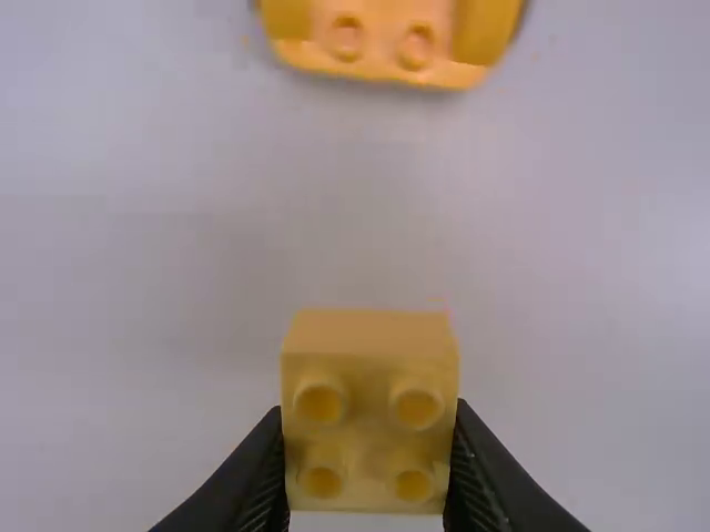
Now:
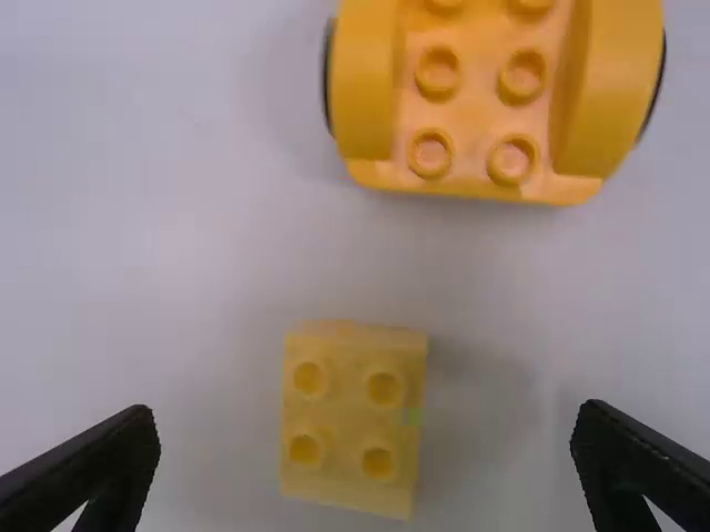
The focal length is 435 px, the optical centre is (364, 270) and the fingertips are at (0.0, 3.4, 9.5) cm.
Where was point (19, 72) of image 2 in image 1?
out of view
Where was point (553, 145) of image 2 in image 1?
[452, 33]
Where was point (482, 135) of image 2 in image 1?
[391, 20]
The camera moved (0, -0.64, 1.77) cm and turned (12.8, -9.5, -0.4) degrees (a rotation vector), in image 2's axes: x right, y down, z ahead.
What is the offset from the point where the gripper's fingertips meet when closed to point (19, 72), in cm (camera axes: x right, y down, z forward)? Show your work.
In image 1: out of view, so can't triangulate
Estimated depth ≈ 12.6 cm
Right of the camera = (x − centre x) × depth ÷ focal length = (19 − 364) × 12.6 ÷ 435 = -10.0 cm
Down from the camera = (y − centre y) × depth ÷ focal length = (72 − 270) × 12.6 ÷ 435 = -5.7 cm
From the fingertips = (right, down, depth) − fingertips = (-10.0, -5.7, 12.6) − (0.0, 3.4, 9.5) = (-10.0, -9.1, 3.1) cm
Between the fingers? no
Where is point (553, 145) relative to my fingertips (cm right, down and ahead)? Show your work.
In image 1: (452, 33)
Lens distortion: small
With the camera's turn undone = (452, 33) rotated by (-12.8, 9.5, 0.4) degrees = (520, 140)
Parallax in x = 520 − 553 = -33 px
Pixels from centre = 520 − 364 = 156 px
Depth = (focal length × move right − pixels from centre × move ahead) ÷ parallax = (435 × 0 − 156 × 1.77) ÷ (-33) = (0 − 276.12) ÷ (-33) = -276.12 ÷ (-33) = 8.4 cm
Right of the camera = (x − centre x) × depth ÷ focal length = (553 − 364) × 8.4 ÷ 435 = 3.6 cm
Down from the camera = (y − centre y) × depth ÷ focal length = (145 − 270) × 8.4 ÷ 435 = -2.4 cm
From the fingertips = (right, down, depth) − fingertips = (3.6, -2.4, 8.4) − (0.0, 3.4, 9.5) = (3.6, -5.8, -1.1) cm
Between the fingers? no
